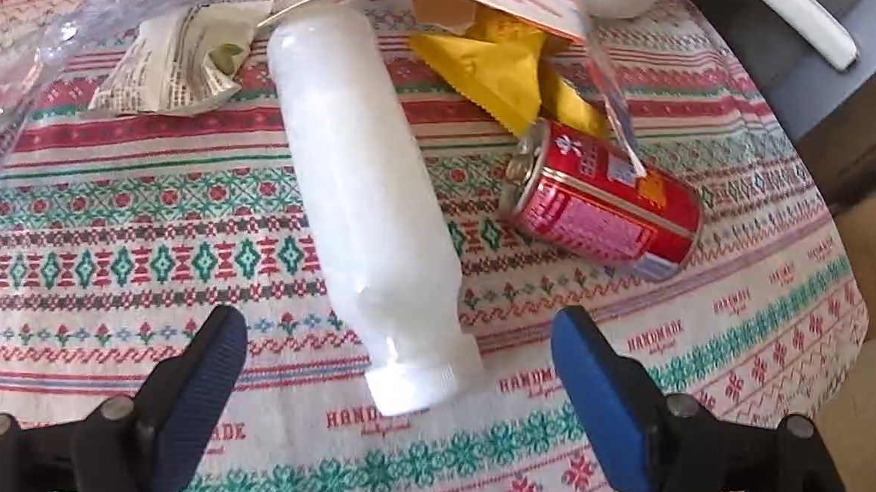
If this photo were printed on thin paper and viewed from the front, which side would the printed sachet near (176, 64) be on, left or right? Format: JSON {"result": "left"}
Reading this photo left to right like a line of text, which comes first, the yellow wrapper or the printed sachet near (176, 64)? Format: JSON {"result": "the printed sachet"}
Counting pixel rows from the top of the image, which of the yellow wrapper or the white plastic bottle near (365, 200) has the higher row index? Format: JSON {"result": "the white plastic bottle"}
